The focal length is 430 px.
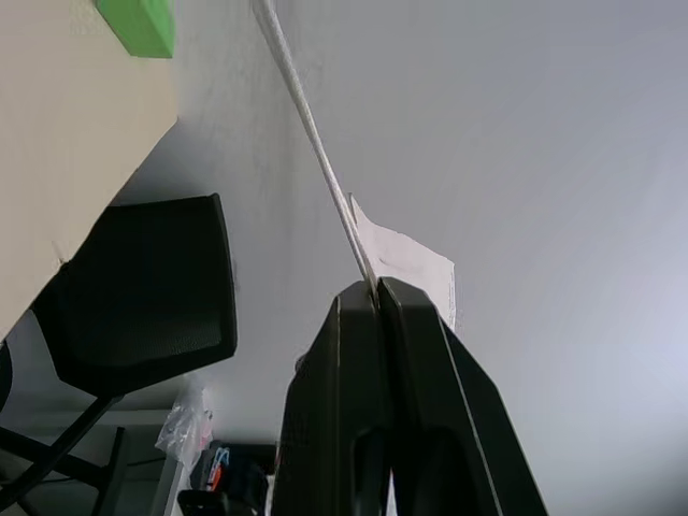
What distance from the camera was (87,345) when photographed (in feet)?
2.661

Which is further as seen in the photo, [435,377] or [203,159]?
[203,159]

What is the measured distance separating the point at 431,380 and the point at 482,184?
2.676 feet

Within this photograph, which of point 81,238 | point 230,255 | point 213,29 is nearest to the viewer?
point 81,238

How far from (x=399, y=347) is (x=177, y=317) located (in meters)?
0.833

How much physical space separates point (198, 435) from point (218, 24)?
1.004 m

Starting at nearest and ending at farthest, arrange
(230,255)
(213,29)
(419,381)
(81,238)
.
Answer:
(419,381) < (81,238) < (213,29) < (230,255)

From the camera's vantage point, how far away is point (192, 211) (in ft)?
2.569

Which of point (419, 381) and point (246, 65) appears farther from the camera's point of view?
point (246, 65)

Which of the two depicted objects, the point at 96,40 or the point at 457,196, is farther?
the point at 457,196

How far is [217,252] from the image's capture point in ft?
2.666

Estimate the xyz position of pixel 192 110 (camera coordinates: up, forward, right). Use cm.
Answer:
(26.0, 74.7, -25.6)

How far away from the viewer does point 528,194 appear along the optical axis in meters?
0.830

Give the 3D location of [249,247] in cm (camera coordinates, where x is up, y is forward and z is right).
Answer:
(2.0, 90.8, -18.7)

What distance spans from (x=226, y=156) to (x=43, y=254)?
0.477m

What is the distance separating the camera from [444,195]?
32.47 inches

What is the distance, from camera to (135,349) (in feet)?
2.726

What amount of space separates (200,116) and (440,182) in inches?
17.99

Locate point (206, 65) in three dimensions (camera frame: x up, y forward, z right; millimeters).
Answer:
(317, 696, -216)

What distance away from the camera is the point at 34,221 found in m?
0.360

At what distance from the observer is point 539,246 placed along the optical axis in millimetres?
890

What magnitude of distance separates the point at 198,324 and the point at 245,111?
417 mm

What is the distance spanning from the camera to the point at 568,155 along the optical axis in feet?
2.618
